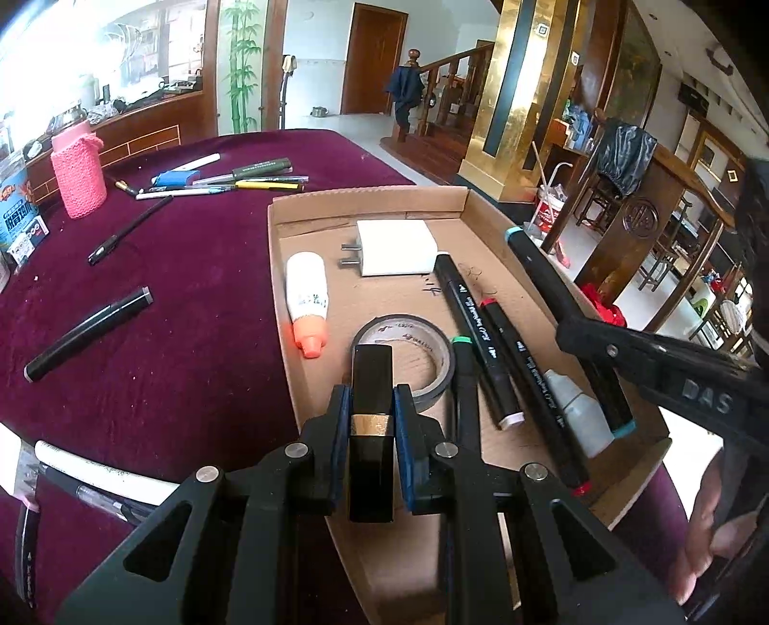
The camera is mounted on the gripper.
The black tube located at 505,408 is at a depth of 0.142 m.
The length of the white adapter located at 388,246 is about 0.072 m.
The segment joining the black tube located at 505,408 and the cardboard tray located at 390,563 has a length of 0.099 m.
